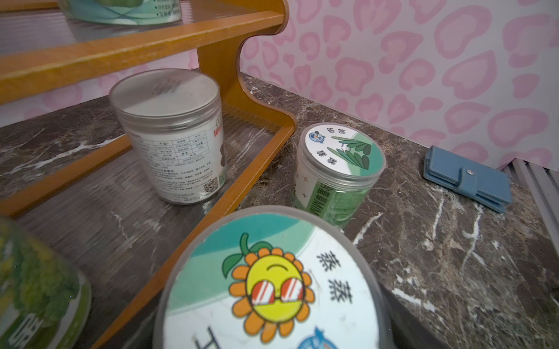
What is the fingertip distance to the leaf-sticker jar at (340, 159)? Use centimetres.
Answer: 12.0 centimetres
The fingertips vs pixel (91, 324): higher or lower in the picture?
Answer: higher
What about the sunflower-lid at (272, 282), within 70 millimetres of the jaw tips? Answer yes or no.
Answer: yes
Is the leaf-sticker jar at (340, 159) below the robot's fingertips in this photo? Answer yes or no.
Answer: no
